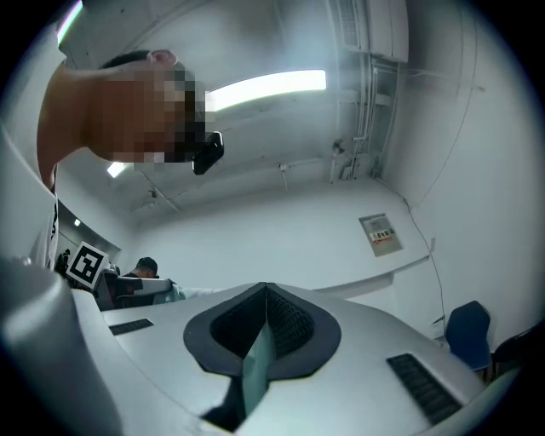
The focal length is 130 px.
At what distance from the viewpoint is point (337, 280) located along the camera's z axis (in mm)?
1110

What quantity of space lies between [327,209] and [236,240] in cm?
125.4

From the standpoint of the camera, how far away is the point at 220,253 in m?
1.554

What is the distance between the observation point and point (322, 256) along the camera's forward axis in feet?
4.217

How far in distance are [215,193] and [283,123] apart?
4.917 ft

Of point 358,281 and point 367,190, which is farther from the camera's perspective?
point 367,190

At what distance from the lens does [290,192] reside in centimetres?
192.4

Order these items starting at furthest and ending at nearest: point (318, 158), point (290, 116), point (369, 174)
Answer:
point (369, 174)
point (318, 158)
point (290, 116)

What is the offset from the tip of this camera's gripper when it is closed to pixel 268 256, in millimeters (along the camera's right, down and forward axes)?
(-25, 373, 1300)

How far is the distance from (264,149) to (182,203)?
1.791 metres

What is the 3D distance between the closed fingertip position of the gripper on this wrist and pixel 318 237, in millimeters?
1434

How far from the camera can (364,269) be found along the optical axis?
109.9 cm

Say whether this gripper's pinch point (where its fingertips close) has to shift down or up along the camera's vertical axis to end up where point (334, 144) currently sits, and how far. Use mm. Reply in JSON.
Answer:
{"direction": "up", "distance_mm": 938}

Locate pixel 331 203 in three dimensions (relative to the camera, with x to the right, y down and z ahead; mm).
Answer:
(823, -214, 1663)

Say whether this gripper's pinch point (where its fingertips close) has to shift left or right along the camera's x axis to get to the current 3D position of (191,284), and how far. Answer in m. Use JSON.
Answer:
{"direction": "left", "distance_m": 1.001}

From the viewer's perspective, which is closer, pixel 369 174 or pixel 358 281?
pixel 358 281

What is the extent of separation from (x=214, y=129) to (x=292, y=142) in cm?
106.4

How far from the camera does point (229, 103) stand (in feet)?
3.300

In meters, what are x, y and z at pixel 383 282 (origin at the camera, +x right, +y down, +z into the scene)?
(1.251, 0.710, 1.081)

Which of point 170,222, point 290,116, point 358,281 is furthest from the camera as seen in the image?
point 170,222

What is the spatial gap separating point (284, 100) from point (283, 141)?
535mm

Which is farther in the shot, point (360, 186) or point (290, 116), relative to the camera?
point (360, 186)

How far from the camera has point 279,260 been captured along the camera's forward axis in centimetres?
136.1

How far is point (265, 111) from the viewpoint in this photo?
1.275m

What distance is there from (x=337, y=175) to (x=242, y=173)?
4.832ft

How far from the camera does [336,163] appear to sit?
1.693 meters

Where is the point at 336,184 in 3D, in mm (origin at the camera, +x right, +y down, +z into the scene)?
(1017, -537, 1850)
